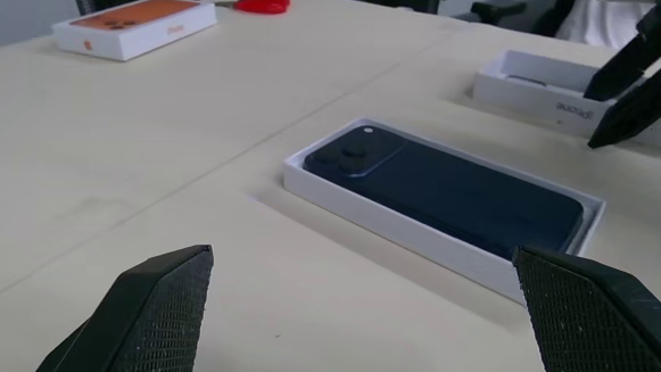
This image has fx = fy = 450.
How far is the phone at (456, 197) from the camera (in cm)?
26.5
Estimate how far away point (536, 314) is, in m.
0.095
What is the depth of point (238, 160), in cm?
32.7
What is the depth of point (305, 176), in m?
0.278
